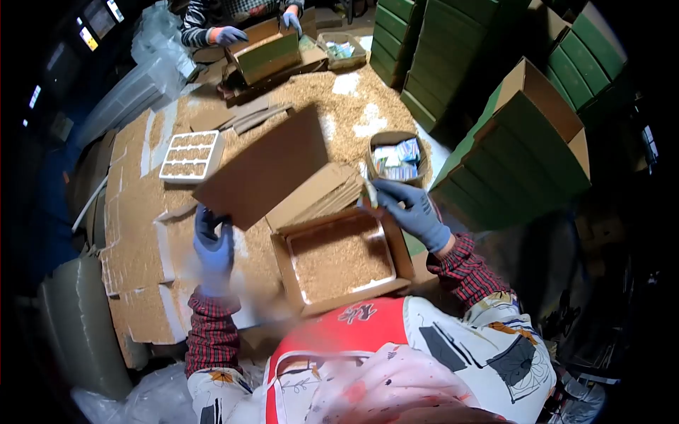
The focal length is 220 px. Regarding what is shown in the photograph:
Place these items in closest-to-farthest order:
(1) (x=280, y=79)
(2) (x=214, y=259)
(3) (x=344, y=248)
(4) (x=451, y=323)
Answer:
(4) (x=451, y=323)
(2) (x=214, y=259)
(3) (x=344, y=248)
(1) (x=280, y=79)

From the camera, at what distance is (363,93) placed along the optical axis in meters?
0.83

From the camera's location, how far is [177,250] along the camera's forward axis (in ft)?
2.28

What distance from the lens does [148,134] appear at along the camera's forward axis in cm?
76.0

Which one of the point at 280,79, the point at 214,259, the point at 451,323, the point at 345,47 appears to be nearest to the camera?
the point at 451,323

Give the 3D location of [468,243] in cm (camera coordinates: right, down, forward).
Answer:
(24.6, 5.7, 34.4)

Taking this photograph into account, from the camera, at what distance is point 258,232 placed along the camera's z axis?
0.70 meters

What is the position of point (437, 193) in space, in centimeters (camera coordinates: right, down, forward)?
(33.1, -6.2, 64.7)

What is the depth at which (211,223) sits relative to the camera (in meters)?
0.33

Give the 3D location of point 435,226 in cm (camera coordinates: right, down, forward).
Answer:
(18.1, 2.6, 36.1)

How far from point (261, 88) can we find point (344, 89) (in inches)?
13.96

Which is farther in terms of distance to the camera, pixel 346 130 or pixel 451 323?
pixel 346 130

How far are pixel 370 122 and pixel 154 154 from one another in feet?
3.46

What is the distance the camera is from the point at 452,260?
34.5 centimetres

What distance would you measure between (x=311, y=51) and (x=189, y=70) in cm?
172.3

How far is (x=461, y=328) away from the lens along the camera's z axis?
229 millimetres

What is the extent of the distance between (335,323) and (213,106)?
1.01 metres

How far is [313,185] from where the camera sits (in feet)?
2.09

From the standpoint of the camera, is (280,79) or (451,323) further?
(280,79)

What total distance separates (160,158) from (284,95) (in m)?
0.68

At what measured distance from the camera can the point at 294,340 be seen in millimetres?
276

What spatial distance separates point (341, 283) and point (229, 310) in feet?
0.90

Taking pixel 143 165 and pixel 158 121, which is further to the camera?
pixel 158 121
